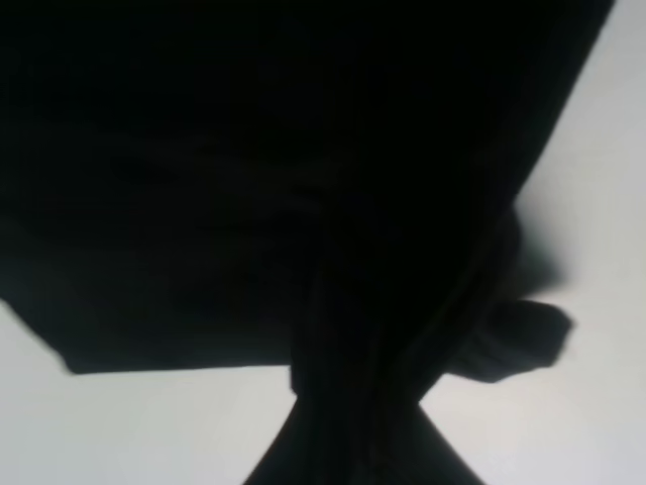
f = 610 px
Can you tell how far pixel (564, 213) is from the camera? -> 19.3 centimetres
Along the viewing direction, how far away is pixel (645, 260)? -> 19.4 centimetres
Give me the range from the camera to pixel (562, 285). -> 20.6 centimetres
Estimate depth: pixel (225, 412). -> 27.6 centimetres
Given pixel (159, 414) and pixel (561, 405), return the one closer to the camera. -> Pixel (561, 405)
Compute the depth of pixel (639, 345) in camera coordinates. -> 21.0 centimetres
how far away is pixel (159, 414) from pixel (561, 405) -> 17.5 centimetres
